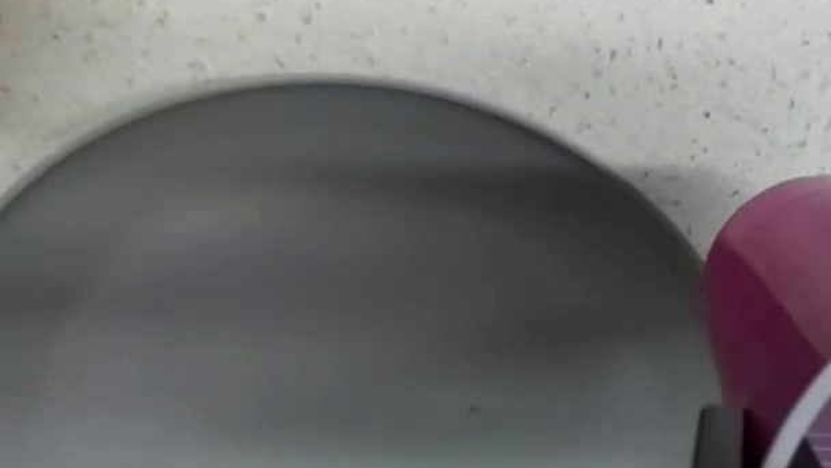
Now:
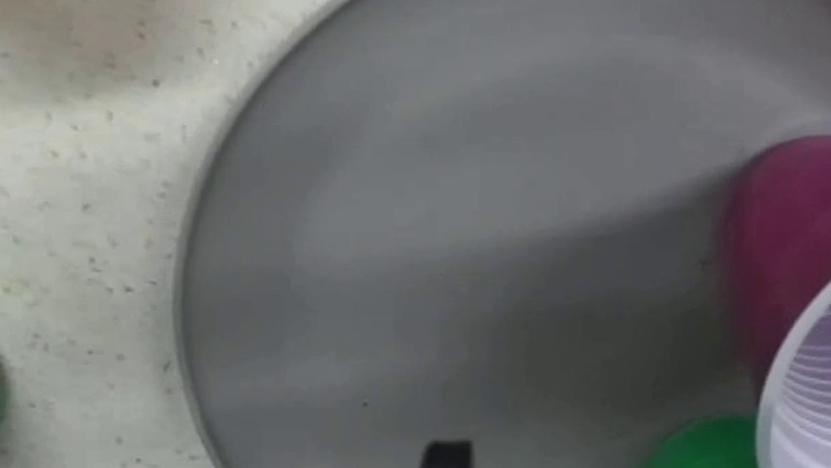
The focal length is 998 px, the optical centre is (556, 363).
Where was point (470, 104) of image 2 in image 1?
[267, 224]
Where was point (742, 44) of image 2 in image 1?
[537, 225]
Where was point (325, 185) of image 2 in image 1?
[105, 269]
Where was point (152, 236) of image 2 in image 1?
out of view
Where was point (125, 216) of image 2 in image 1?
out of view
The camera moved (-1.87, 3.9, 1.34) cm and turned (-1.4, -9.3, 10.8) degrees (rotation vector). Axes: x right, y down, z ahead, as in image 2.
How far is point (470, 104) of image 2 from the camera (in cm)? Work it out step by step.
Same point in image 1: (267, 224)
Lens distortion: small
Corrected for the turn = (267, 224) rotated by (1.4, 9.3, -10.8) degrees = (412, 244)
Shift in y = 244 − 104 = 140 px
Pixels from centre = 244 − 363 = -119 px
Depth = (focal length × move down − pixels from centre × move ahead) / shift = (998 × 3.9 − (-119) × 1.34) / 140 = (3892.2 − (-159.46)) / 140 = 4051.66 / 140 = 28.9 cm
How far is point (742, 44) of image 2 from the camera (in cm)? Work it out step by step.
Same point in image 1: (537, 225)
Lens distortion: small
Corrected for the turn = (537, 225) rotated by (1.4, 9.3, -10.8) degrees = (671, 190)
Shift in y = 190 − 44 = 146 px
Pixels from centre = 190 − 363 = -173 px
Depth = (focal length × move down − pixels from centre × move ahead) / shift = (998 × 3.9 − (-173) × 1.34) / 146 = (3892.2 − (-231.82)) / 146 = 4124.02 / 146 = 28.2 cm
